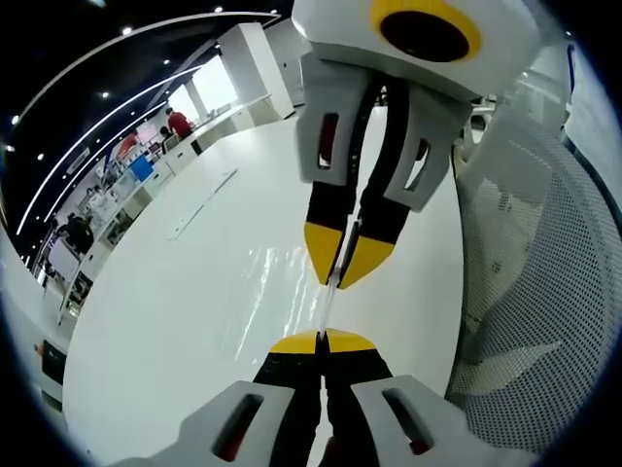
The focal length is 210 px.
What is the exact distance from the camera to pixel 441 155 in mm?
78

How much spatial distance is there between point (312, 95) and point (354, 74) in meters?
0.021

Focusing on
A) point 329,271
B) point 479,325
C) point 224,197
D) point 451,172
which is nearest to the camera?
point 329,271

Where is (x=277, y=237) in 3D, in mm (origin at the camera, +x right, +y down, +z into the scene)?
(-61, 6, 319)

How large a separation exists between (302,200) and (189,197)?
0.455m

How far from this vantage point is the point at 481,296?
16.5 cm

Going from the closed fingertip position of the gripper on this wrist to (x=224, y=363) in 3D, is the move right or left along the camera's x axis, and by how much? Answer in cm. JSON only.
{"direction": "left", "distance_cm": 11.0}

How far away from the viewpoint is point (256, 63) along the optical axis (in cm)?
288.9

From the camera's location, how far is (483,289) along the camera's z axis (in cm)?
16.8

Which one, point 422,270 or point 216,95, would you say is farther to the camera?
point 216,95

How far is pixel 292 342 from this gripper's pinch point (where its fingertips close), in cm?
3.7

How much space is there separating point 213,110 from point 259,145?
15.762 ft

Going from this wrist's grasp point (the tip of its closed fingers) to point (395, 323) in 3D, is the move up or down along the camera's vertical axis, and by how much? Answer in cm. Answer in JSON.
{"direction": "down", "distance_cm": 4.0}

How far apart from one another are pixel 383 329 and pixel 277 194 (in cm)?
32.0

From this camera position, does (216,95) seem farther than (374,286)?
Yes

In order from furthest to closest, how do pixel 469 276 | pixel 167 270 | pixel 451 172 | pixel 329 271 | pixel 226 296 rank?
pixel 167 270 > pixel 451 172 > pixel 226 296 > pixel 469 276 > pixel 329 271

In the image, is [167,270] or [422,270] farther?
[167,270]

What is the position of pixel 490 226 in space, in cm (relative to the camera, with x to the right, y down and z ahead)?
(23.4, -1.1, 20.3)

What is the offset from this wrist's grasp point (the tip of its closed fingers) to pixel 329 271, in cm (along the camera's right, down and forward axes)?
(1.1, -2.7, 0.3)

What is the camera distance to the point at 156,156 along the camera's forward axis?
134.56 inches

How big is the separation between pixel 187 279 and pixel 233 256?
0.109m

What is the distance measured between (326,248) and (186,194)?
0.699m

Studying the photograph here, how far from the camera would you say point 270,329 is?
218mm

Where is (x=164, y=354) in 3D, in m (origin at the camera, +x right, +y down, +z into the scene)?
(-0.240, 0.190, 0.216)

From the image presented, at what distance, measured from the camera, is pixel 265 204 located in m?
0.394

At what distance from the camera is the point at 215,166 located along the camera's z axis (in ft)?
2.284

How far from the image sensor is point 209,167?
721 millimetres
